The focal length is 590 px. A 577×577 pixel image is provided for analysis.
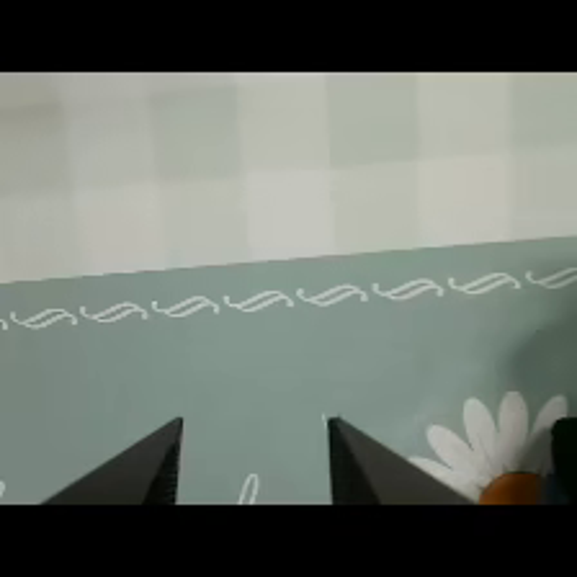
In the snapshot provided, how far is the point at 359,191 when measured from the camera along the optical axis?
28.4 centimetres

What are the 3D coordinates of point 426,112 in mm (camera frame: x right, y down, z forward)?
(82, -97, 275)

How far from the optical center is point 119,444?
0.32 metres

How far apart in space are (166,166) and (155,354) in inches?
3.72

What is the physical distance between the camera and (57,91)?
28.2 cm

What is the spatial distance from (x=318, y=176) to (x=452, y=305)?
92mm

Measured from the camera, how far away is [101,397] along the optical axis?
31.1cm

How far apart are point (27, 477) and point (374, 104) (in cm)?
26.3

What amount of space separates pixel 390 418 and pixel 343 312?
0.06 m

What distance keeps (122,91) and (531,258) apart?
0.21 m

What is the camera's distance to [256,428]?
1.018 ft

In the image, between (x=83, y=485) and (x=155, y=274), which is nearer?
(x=83, y=485)

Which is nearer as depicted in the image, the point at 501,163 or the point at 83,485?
the point at 83,485

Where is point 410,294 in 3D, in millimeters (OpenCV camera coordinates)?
(79, -13, 292)

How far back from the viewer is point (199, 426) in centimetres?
31.2

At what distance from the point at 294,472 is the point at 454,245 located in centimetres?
14.2

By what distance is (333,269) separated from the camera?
0.958ft

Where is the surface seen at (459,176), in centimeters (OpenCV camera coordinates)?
(9.9, -6.8, 28.0)

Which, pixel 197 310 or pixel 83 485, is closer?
pixel 83 485

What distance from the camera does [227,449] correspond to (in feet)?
1.03

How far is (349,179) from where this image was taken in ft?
0.93
